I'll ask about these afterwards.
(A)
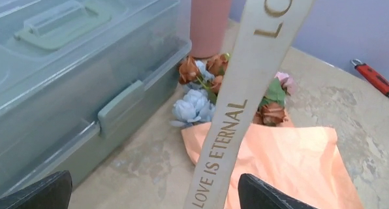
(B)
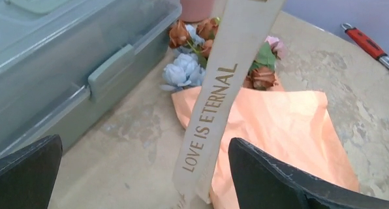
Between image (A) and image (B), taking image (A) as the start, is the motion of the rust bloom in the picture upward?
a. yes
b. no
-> a
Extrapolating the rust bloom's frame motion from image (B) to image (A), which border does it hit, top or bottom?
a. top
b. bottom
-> b
